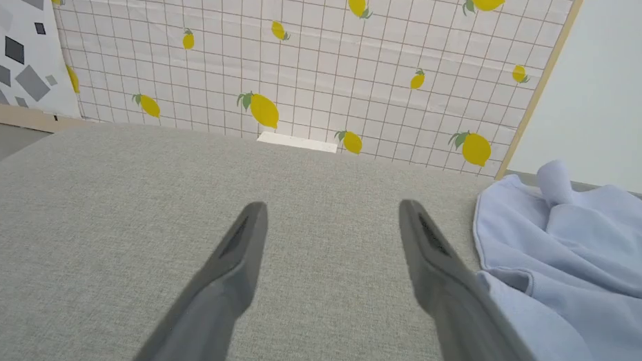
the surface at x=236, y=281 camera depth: 79 millimeters.
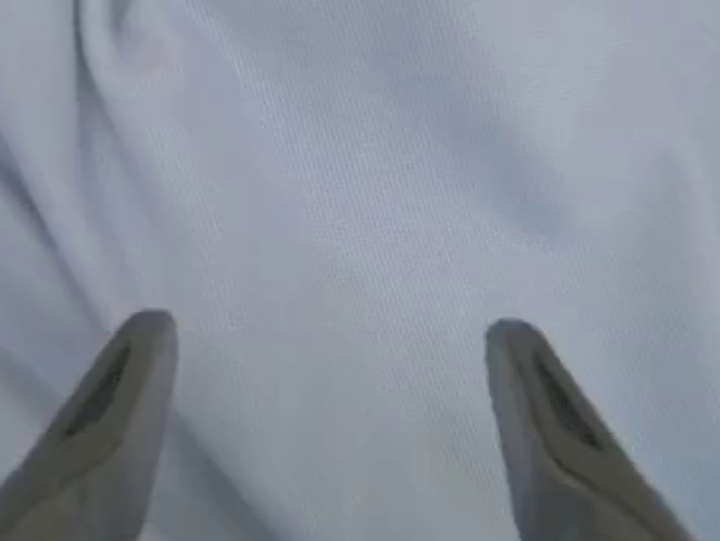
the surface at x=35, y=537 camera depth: 68 millimeters.
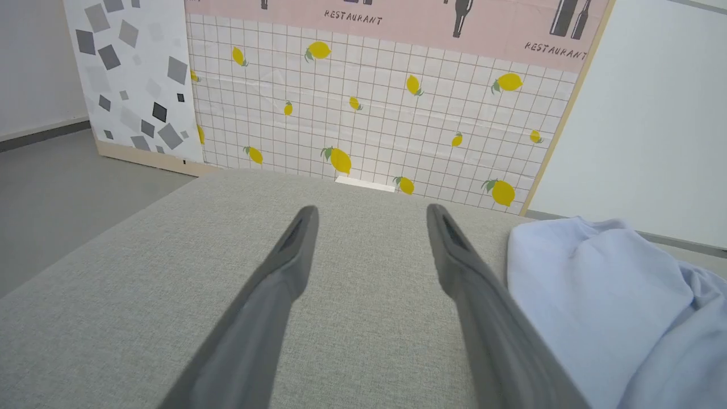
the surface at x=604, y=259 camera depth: 329 millimeters.
